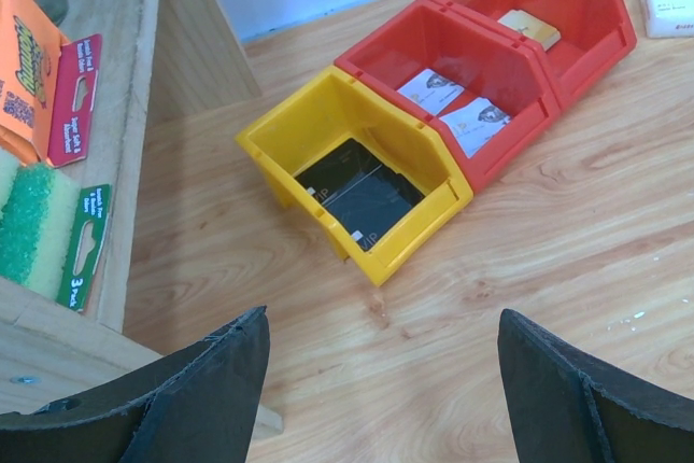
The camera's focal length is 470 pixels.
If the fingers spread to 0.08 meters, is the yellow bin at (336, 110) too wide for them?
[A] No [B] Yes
B
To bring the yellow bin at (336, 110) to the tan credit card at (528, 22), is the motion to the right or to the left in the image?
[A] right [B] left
A
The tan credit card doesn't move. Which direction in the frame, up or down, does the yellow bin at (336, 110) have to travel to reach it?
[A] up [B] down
A
